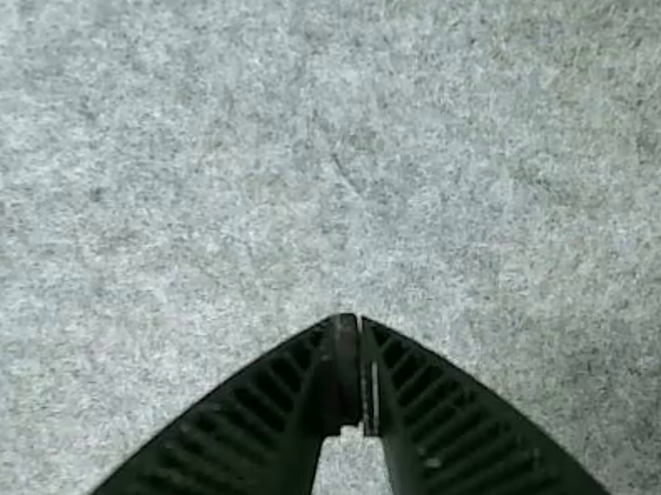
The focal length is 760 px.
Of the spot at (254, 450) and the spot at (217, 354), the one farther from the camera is the spot at (217, 354).
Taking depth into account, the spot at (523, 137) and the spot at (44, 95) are 0.127 m apart.
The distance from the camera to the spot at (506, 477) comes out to 0.090 m.
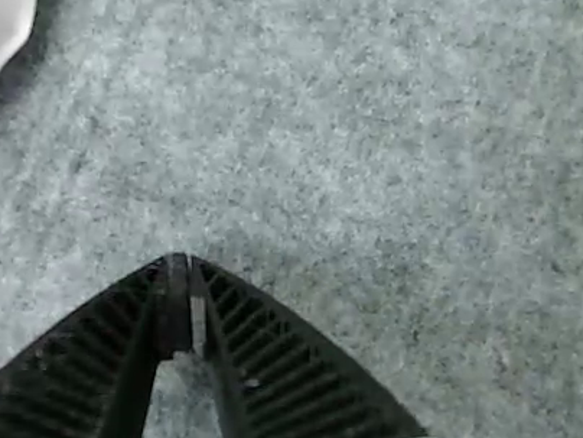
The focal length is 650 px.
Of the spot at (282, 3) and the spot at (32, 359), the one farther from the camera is the spot at (282, 3).
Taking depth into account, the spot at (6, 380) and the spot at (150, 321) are 0.027 m apart.
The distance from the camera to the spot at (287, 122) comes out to 0.135 m.
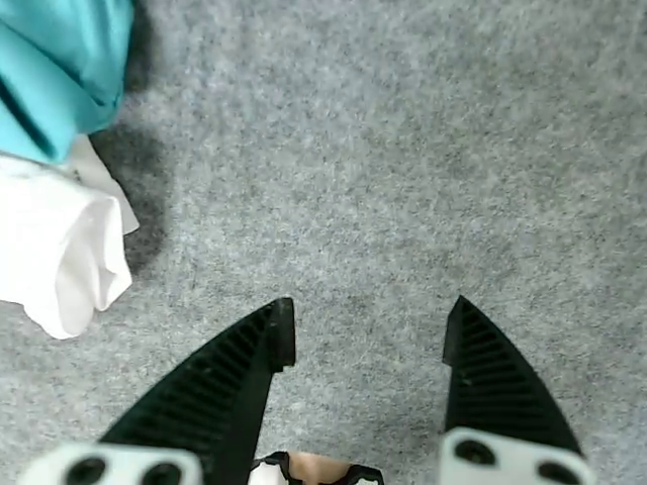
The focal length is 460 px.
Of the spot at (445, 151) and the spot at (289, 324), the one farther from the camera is the spot at (445, 151).
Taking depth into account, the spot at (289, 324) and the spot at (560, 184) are 0.111 m apart.
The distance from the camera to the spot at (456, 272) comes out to 0.182 m.
